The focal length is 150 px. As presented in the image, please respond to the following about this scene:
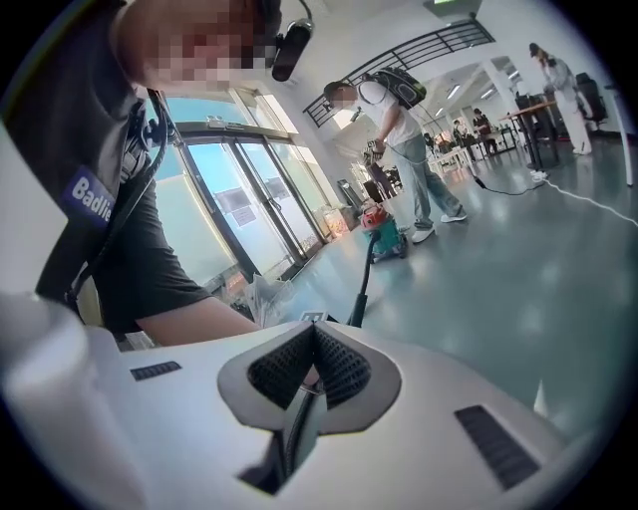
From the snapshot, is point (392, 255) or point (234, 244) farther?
point (234, 244)

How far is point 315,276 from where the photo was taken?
1854 millimetres

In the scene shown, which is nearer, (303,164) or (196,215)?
(196,215)

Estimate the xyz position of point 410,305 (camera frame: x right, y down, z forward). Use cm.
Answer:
(53.1, 30.9, 74.3)

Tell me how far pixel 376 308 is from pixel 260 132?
3.453 meters

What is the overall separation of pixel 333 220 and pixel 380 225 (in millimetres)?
1919

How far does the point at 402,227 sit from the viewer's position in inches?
64.70

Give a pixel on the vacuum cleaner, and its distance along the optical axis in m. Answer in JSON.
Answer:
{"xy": [377, 234], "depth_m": 1.176}

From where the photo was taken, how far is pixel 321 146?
12.277ft

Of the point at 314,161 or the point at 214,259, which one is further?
the point at 314,161

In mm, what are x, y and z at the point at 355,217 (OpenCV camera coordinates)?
(955, -809, 3553)

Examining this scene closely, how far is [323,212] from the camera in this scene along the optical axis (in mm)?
3159

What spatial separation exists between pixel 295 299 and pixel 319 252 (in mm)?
1291

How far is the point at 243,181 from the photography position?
200.1 centimetres

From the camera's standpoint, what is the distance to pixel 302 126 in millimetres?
3343

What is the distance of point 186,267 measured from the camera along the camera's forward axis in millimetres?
1258

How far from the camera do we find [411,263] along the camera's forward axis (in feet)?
3.448

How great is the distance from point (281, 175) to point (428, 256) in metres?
2.696
